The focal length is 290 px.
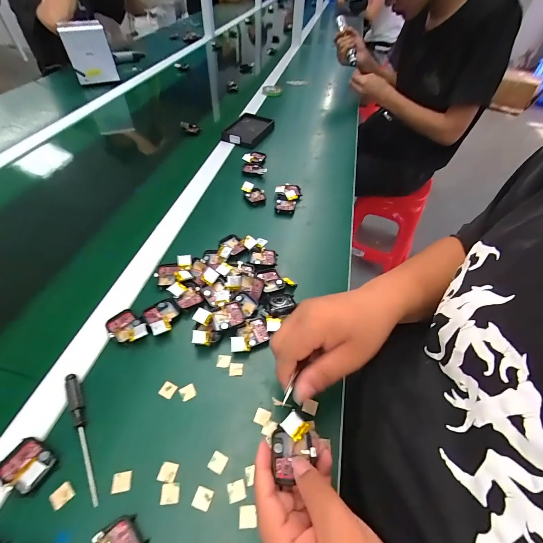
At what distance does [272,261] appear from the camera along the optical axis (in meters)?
0.453

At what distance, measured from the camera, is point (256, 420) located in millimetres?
312

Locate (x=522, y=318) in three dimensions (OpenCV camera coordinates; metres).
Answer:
(0.181, 0.034, 0.205)

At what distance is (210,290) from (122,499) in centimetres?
23.7

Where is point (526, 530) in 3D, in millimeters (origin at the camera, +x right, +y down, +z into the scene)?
(151, 153, 169)

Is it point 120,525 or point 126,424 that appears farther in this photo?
point 126,424

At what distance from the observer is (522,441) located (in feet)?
0.599

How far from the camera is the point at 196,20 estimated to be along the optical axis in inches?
67.49

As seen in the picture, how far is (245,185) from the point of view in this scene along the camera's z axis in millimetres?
568

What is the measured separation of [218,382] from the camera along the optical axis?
0.335 metres

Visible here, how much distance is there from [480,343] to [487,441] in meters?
0.070

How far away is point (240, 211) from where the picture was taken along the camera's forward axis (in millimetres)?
549

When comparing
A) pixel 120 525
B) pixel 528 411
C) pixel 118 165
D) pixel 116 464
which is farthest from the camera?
pixel 118 165

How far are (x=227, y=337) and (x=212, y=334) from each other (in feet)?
0.064

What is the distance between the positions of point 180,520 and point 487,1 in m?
1.084

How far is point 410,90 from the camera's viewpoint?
0.893m

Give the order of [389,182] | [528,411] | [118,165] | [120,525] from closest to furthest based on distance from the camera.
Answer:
[528,411]
[120,525]
[389,182]
[118,165]

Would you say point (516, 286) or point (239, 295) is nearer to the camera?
point (516, 286)

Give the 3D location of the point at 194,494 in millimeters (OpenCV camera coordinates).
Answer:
(-72, 210, 268)

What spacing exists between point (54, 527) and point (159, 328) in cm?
19.2

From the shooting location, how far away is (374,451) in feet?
0.915

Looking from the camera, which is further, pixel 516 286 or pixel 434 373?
pixel 434 373

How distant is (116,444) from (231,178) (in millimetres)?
474
